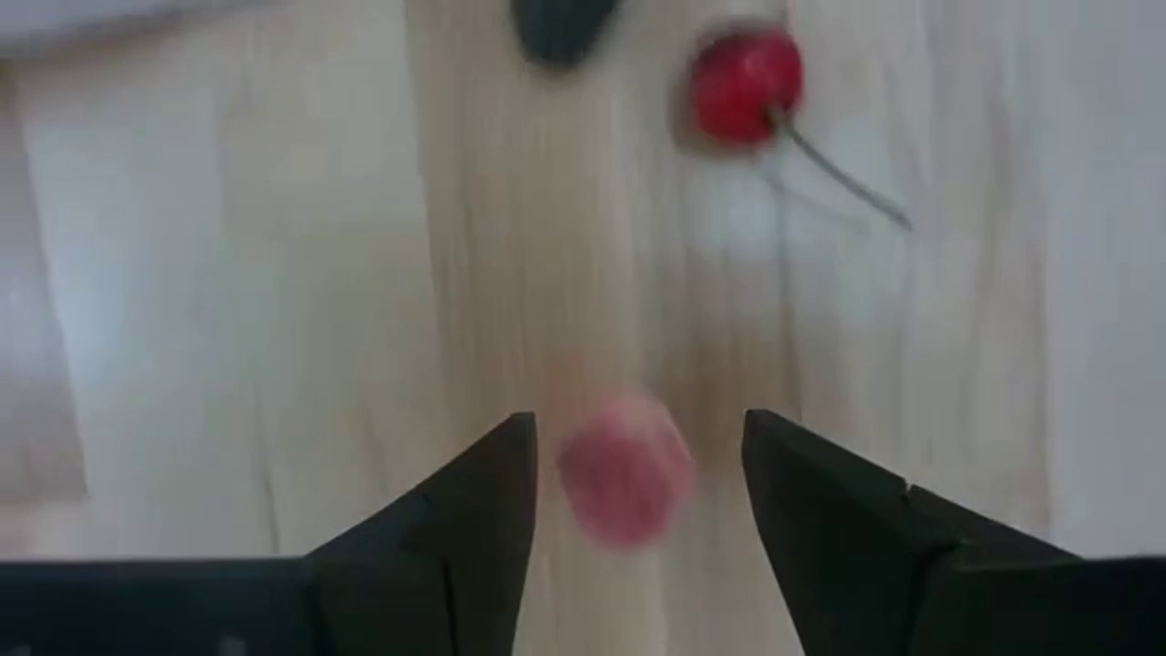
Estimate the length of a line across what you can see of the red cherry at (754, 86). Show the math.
Physical span ~ 2.1 cm
Edge pixels: (689, 86), (802, 86)
Apparent span = 802 - 689 = 113 px
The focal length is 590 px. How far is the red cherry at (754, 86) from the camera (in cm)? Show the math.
Distance = focal length * physical span / apparent span = 590 * 2.1 / 113 = 11.0 cm
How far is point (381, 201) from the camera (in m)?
0.129
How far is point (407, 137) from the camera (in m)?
0.128
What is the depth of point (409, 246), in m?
0.130
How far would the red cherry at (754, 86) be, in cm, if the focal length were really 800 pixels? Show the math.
Distance = focal length * physical span / apparent span = 800 * 2.1 / 113 = 14.9 cm
